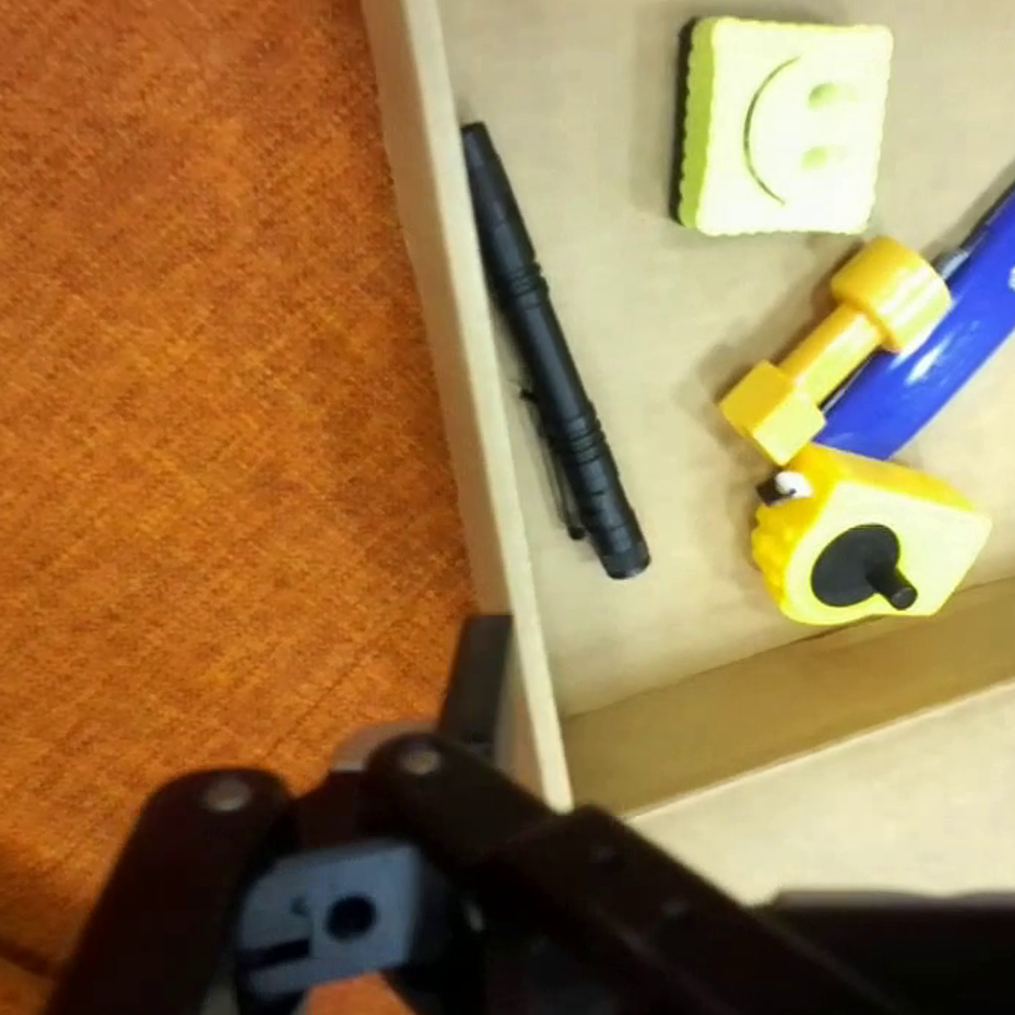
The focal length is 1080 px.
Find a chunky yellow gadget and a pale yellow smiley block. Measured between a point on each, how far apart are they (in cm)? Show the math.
Chunky yellow gadget: pixel (885, 528), depth: about 31.4 cm
Pale yellow smiley block: pixel (784, 124), depth: about 27.3 cm
Offset in the image plane: about 10.8 cm
Depth offset = 31.4 - 27.3 = 4.1 cm
Total distance = sqrt(offset in the image plane^2 + depth offset^2) = sqrt(10.8^2 + 4.1^2) = 11.6 cm
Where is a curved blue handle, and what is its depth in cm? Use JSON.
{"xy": [981, 307], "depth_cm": 32.2}
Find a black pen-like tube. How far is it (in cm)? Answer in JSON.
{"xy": [552, 357], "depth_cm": 28.4}
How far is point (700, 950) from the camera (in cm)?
8.2
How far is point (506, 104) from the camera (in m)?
0.266
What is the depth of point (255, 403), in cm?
28.5
